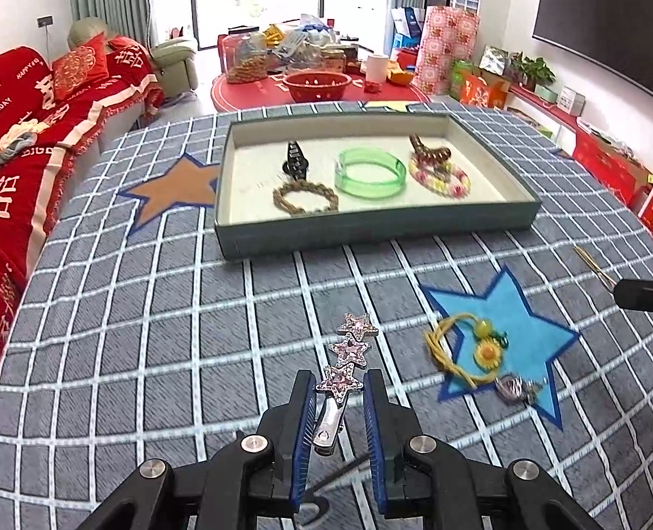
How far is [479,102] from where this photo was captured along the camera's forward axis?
2018 millimetres

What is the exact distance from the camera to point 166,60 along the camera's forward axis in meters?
1.850

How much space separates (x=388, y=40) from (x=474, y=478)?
3.683 m

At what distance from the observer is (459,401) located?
174 mm

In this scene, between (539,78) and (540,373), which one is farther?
(539,78)

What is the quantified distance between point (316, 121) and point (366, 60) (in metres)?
0.869

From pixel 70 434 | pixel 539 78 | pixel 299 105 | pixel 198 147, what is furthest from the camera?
pixel 539 78

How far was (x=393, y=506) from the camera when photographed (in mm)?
57

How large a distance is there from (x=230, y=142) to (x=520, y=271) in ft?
1.082

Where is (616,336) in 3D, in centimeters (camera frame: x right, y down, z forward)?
(24.5, 5.4, 20.1)

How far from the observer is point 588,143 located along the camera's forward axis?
48.42 inches

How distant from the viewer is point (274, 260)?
0.254 metres

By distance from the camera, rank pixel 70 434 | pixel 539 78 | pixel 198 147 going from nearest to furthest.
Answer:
pixel 70 434, pixel 198 147, pixel 539 78

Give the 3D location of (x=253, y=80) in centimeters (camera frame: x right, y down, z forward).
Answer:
(-26.8, -67.3, 106.5)

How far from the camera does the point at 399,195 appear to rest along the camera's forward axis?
0.311 metres

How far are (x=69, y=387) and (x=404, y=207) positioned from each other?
0.920 feet

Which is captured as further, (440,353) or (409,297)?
(409,297)

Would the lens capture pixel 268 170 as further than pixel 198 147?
No

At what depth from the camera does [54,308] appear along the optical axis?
0.220 m

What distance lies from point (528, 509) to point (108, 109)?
1716 millimetres

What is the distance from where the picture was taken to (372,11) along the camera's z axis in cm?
316.7

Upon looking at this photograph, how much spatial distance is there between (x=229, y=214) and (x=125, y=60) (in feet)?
6.788

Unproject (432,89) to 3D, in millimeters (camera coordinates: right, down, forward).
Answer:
(826, -1431, 2342)
